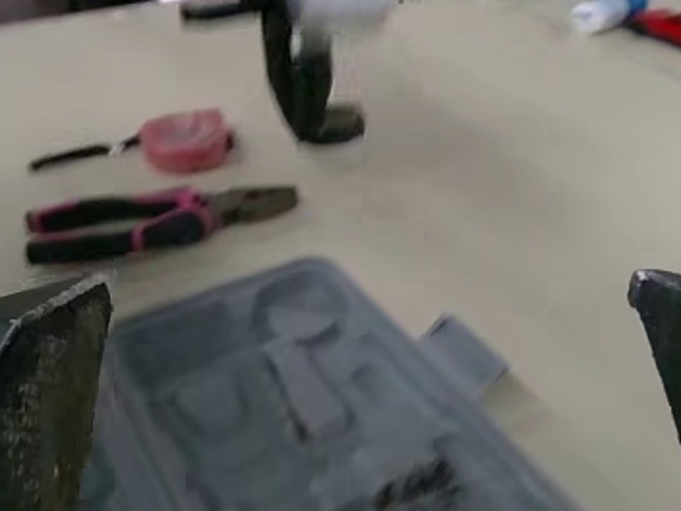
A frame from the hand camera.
Assess if the point at (177, 132) is at a larger distance from the camera than the point at (242, 453).
[A] No
[B] Yes
=> B
Of the point at (111, 165) and the point at (324, 382), which has the smaller depth?
[A] the point at (111, 165)
[B] the point at (324, 382)
=> B
What's the camera's distance to the point at (178, 146)?
[A] 0.481 meters
[B] 0.337 meters
=> A
Report the depth value at the point at (478, 488).
[A] 0.394 meters
[B] 0.279 meters
=> B
What's the distance to the point at (124, 339) from the camera position?
[A] 0.329 meters
[B] 0.201 meters
[C] 0.540 meters
=> A
How far from the point at (177, 132) is the point at (178, 146)?
[A] 0.009 meters
[B] 0.020 meters
=> B
